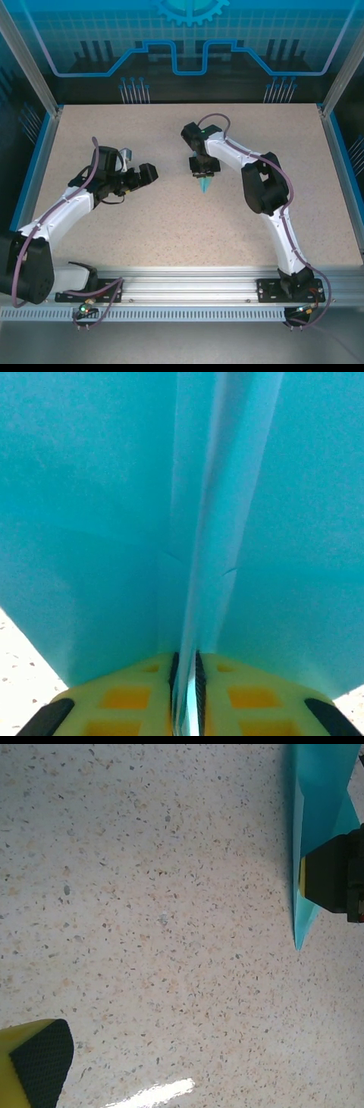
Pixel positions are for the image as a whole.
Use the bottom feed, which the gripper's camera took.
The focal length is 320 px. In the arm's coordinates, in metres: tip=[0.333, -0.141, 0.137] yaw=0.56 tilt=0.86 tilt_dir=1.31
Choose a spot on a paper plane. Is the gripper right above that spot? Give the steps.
Paper plane: pixel (322, 803)
Where the gripper would land: (90, 988)
Offset right in the picture ≈ 0.197 m
Offset up in the picture ≈ 0.158 m
Picture right, in the arm's axes = (cos(yaw), sin(yaw)) = (cos(0.56), sin(0.56)) = (0.847, 0.531)
Picture up, in the arm's axes = (-sin(yaw), cos(yaw)) = (-0.531, 0.847)
Move = offset right × picture right + offset up × picture up = 0.197 × (0.847, 0.531) + 0.158 × (-0.531, 0.847) = (0.083, 0.238) m
New position = tip + move = (0.333, -0.141) + (0.083, 0.238) = (0.416, 0.097) m
Distance to move = √(0.083² + 0.238²) = 0.252 m
Lined up (within 0.02 m)? 0.252 ≥ 0.02, so no
